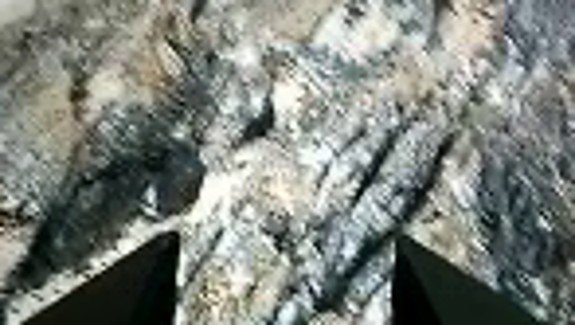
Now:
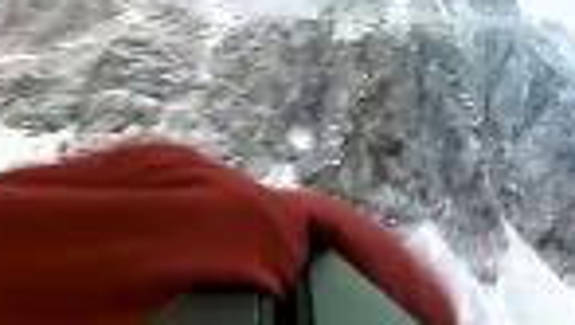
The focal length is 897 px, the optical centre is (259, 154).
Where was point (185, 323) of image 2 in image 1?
on the gripper
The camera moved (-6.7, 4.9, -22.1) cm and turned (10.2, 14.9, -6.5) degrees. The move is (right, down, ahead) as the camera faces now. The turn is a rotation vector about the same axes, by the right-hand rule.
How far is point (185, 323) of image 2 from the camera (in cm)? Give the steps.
Match in image 1: it moves with the camera, so can't triangulate
Depth ≈ 12.5 cm
